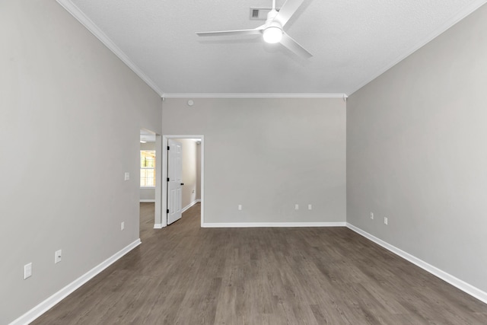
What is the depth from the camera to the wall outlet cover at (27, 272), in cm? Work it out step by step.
Edge pixels: (28, 263), (27, 278)
Real size parallel to the image plane ≈ 12.3 cm
Size in pixels = √((28 − 27)² + (278 − 263)²) = 15 px
Focal length ≈ 230 px
Depth = focal length × real size / size in pixels = 230 × 12.3 / 15 = 188.6 cm
